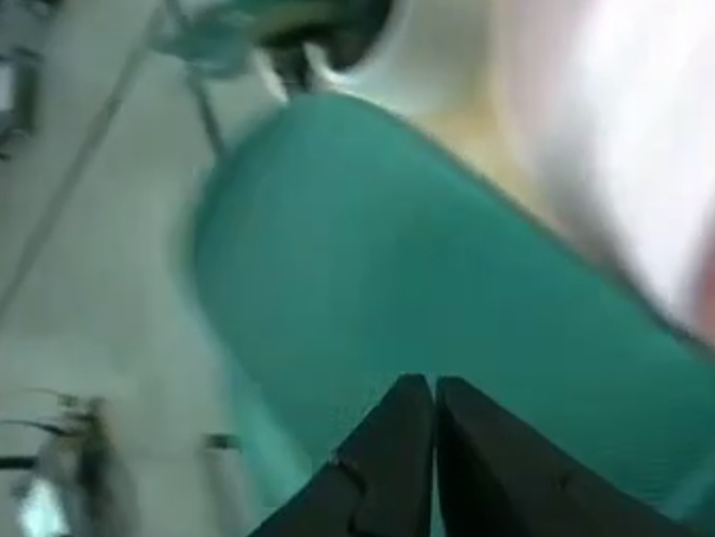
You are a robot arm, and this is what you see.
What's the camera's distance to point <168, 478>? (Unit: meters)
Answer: 2.529 m
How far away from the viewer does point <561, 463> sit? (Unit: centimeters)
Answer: 7.3 cm
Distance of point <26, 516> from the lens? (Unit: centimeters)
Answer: 299.8 cm
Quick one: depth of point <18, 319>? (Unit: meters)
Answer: 3.834 m
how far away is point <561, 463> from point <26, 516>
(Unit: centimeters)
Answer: 344.8 cm
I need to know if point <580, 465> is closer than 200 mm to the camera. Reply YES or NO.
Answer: YES
